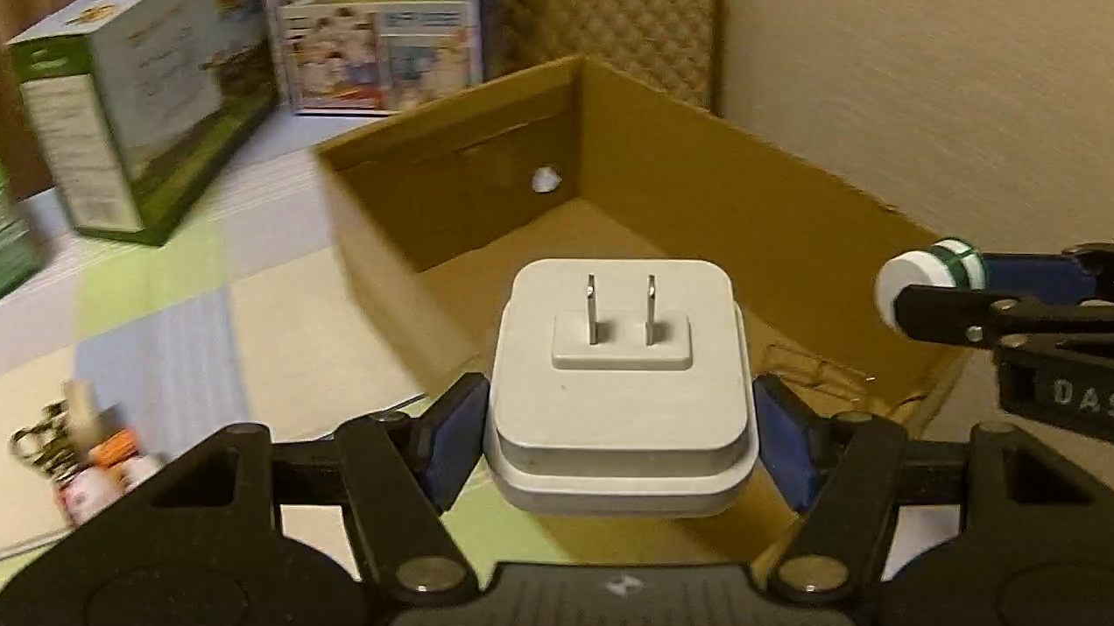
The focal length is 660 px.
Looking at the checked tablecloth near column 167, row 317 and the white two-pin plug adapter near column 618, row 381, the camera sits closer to the white two-pin plug adapter.
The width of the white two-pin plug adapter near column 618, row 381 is 5.5 centimetres.
